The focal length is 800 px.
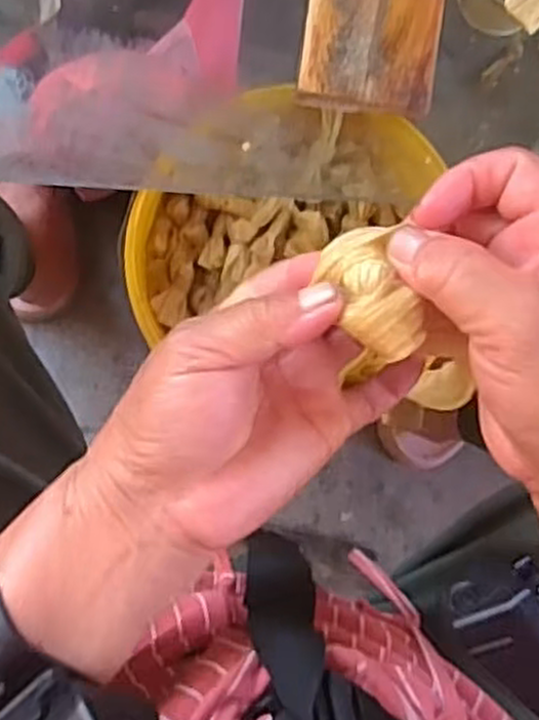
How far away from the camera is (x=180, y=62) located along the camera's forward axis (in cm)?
55.1

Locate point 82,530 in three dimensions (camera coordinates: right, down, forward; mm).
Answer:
(-65, 58, 289)

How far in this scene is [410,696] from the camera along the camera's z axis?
34.8 cm

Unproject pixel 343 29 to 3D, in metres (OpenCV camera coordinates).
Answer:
(0.034, -0.151, 0.349)

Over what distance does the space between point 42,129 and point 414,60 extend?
0.575 feet

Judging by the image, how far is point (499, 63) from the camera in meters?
0.813

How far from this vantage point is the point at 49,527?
0.949 feet

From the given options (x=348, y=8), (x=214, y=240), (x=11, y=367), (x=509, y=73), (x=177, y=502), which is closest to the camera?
(x=177, y=502)

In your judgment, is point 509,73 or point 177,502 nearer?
point 177,502

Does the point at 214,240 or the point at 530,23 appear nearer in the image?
the point at 530,23

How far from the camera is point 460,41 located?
81.8 centimetres

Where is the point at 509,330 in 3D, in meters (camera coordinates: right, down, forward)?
(0.073, -0.010, 0.246)

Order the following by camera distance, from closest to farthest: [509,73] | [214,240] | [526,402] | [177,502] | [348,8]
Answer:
[526,402], [177,502], [348,8], [214,240], [509,73]

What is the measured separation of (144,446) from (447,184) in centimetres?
13.7

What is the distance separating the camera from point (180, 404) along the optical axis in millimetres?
274

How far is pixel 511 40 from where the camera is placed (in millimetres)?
807

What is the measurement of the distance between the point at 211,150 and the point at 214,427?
0.390 m

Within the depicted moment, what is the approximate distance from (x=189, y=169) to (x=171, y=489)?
15.27 inches

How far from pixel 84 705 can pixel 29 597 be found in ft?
0.136

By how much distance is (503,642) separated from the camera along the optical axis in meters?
0.285

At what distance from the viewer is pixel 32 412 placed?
39.2cm

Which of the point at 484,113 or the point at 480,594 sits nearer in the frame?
the point at 480,594

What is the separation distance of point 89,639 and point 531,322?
18.2cm
